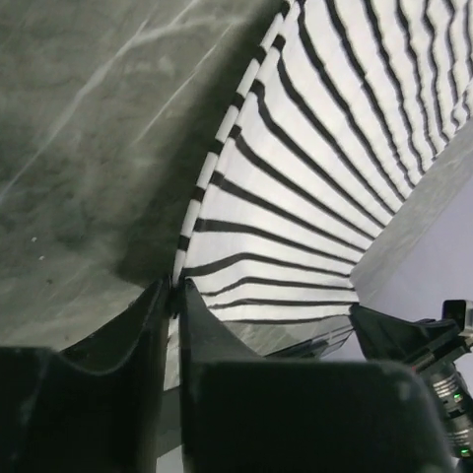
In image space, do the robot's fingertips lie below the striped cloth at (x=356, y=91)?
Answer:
Yes
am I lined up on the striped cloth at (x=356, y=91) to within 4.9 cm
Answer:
No
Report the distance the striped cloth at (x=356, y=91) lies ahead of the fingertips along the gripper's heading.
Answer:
13.4 cm
